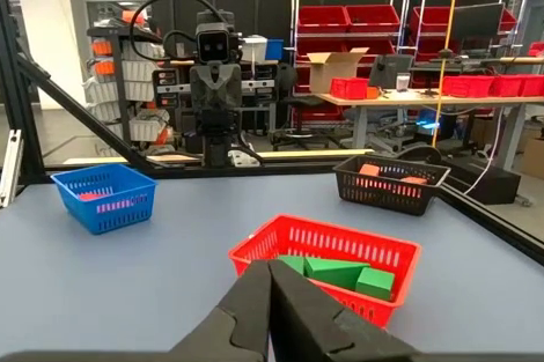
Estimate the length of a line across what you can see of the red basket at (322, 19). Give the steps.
True size ≈ 53.5 cm
Opposite edges: (298, 19), (347, 19)
Size in the image = 347 - 298 = 49 px
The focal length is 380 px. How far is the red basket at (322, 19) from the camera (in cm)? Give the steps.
Depth = focal length × true size / size in the image = 380 × 53.5 / 49 = 414.9 cm
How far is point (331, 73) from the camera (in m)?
2.59
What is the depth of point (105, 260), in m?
0.45
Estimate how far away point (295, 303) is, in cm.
7.6
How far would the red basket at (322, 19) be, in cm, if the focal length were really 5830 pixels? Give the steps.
Depth = focal length × true size / size in the image = 5830 × 53.5 / 49 = 6365.4 cm
